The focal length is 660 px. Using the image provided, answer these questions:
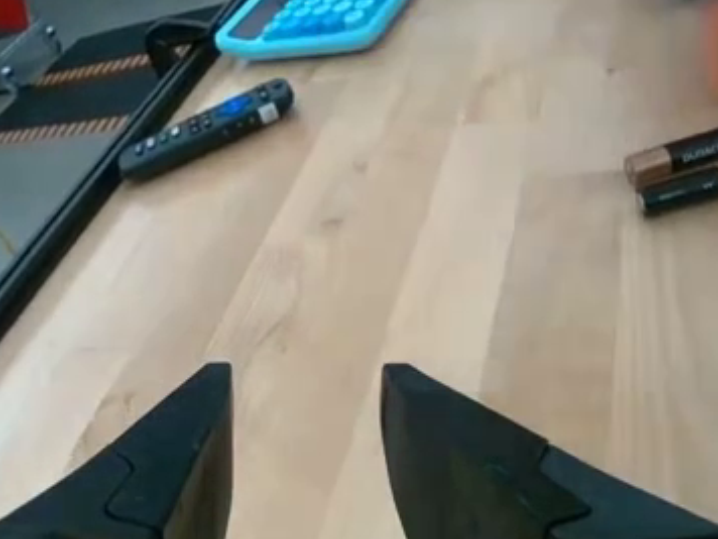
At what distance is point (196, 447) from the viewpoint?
0.070 meters

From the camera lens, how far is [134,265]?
1.349 ft

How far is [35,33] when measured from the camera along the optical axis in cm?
388.0

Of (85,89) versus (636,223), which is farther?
(85,89)

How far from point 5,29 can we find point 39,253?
3963mm

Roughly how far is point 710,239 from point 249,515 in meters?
0.223

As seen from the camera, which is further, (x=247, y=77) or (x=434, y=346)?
(x=247, y=77)

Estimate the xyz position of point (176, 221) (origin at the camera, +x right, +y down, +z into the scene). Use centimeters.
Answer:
(-12.4, -3.3, 43.1)

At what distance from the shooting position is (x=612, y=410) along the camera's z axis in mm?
252

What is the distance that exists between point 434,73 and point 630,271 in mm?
223

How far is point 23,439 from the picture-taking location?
0.326 metres

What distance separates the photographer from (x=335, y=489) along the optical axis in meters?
0.258

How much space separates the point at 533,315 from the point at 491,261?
3.9cm

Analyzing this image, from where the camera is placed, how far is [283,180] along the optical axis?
0.427 metres

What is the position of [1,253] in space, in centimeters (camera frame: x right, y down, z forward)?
(-141.2, -6.5, 240.3)

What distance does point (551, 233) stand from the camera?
323 millimetres

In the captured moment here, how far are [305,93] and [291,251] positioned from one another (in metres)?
0.181

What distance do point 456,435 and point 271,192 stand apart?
353 millimetres

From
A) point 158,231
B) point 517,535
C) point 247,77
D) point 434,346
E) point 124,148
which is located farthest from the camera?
point 247,77

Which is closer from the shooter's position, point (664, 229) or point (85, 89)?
point (664, 229)

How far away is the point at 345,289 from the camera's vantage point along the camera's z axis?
33.7 cm

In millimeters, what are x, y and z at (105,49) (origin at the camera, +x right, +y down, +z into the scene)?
(-1486, -1295, 3671)

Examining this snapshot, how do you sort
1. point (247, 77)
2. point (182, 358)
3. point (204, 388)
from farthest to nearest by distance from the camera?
point (247, 77)
point (182, 358)
point (204, 388)
